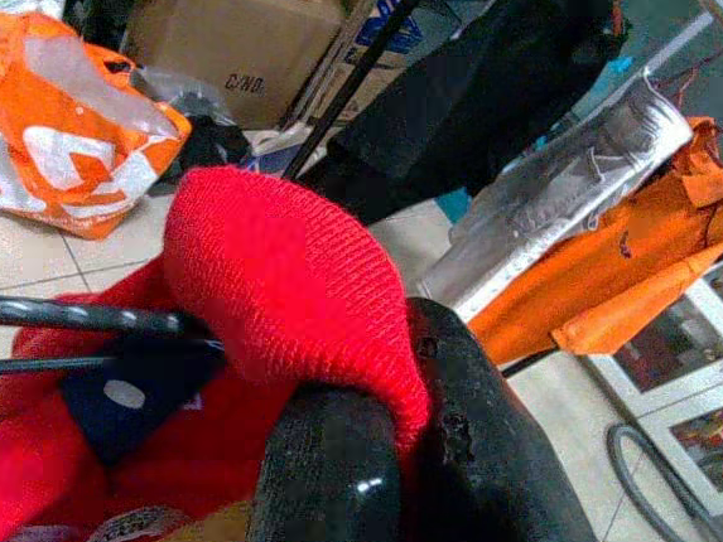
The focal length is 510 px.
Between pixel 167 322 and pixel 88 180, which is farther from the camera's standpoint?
pixel 88 180

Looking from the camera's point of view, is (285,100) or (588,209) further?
(285,100)

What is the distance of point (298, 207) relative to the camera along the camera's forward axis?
0.074 metres

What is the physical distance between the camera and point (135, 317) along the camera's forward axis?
73mm

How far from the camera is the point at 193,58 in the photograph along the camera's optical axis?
1.063 metres

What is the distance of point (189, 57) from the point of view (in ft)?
3.467

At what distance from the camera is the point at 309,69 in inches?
49.84

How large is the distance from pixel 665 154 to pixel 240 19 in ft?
2.740

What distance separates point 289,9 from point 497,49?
593 millimetres

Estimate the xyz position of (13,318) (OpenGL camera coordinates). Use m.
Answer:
(-0.048, -0.007, -0.068)

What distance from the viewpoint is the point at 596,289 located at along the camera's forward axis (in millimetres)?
837

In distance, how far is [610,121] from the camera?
2.494ft

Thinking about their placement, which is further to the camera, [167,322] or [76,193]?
[76,193]

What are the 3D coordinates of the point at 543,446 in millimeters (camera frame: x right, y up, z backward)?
(22, -22, -63)

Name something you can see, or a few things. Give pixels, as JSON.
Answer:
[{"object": "cardboard box", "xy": [246, 28]}]

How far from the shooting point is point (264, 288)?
71mm

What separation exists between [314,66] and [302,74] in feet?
0.126

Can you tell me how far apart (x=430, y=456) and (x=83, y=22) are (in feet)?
3.653
